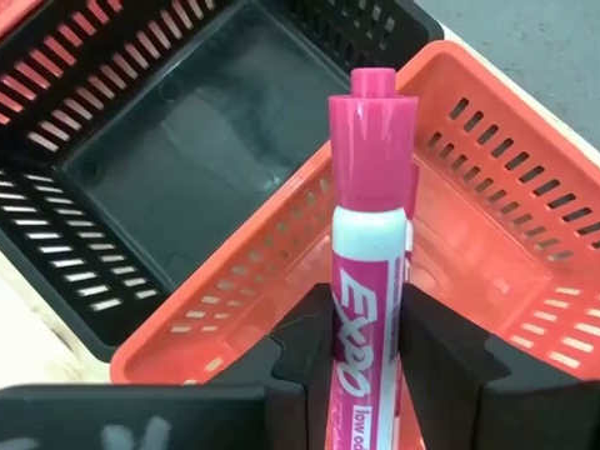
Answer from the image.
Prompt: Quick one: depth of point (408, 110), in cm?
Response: 7.9 cm.

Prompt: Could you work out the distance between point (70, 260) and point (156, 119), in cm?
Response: 7.8 cm.

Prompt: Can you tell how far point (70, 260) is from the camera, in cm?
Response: 15.0 cm.

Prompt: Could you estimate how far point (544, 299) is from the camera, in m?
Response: 0.165 m.

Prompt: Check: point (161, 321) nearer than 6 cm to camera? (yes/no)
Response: No.

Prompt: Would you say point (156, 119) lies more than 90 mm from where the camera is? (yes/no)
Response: Yes.

